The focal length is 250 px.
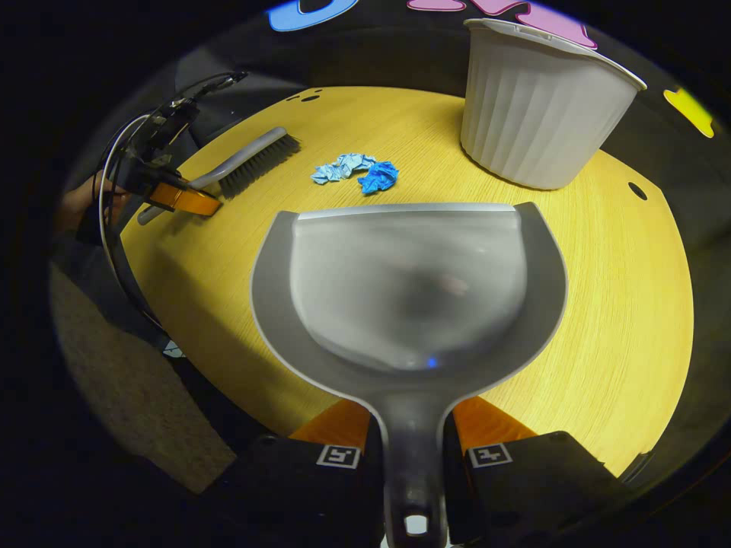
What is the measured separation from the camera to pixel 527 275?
153 mm

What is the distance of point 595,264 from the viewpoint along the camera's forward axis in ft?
0.589

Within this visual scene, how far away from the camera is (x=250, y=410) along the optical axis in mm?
170

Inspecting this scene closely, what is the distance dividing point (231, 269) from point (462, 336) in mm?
244

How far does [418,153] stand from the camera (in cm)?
29.7

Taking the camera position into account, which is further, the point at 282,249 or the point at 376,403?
the point at 282,249

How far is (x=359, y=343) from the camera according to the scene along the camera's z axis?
0.164m

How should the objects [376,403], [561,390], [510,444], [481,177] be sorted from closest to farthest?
[510,444], [376,403], [561,390], [481,177]

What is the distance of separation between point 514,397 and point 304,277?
0.203 meters

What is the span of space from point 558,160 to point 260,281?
0.315 metres

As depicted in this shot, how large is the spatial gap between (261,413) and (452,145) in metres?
0.437

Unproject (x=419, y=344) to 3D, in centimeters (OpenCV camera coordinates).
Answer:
(3.6, 5.5, 15.7)

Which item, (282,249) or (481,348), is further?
(282,249)

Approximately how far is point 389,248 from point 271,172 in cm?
26.4

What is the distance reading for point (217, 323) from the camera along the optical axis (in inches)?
8.59

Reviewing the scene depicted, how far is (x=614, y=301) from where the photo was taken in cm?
15.6

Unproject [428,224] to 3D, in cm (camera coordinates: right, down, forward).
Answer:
(4.7, -4.3, 17.9)

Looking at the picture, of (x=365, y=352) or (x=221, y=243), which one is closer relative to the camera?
(x=365, y=352)

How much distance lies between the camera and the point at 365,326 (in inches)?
6.65

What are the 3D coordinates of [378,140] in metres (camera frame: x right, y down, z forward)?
(0.011, -0.235, 0.328)

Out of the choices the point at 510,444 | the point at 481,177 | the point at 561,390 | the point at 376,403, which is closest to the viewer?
the point at 510,444

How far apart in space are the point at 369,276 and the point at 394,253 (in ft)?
0.088

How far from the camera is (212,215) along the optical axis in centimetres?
30.0
